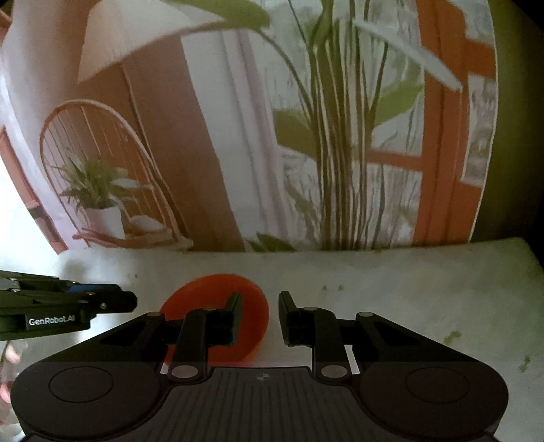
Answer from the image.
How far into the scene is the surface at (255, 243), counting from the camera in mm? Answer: Around 442mm.
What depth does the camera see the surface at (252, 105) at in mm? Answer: Around 283mm.
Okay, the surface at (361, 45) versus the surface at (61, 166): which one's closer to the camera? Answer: The surface at (361, 45).
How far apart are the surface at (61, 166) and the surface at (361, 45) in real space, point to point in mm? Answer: Around 623mm.
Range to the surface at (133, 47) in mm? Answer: Around 243mm.
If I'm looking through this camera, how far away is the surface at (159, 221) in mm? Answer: Around 469mm.
